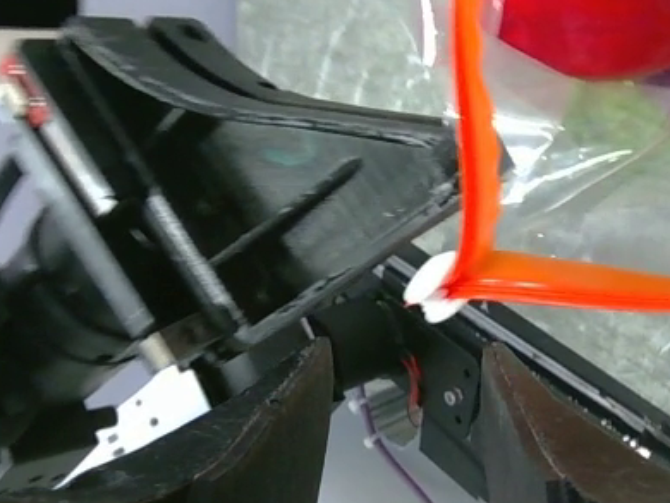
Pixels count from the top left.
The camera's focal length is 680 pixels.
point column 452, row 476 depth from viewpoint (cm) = 48.7
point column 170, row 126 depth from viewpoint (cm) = 19.4
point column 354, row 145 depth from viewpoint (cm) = 17.0
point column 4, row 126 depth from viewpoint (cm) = 58.8
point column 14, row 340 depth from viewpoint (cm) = 24.3
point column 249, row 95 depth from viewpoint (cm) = 19.7
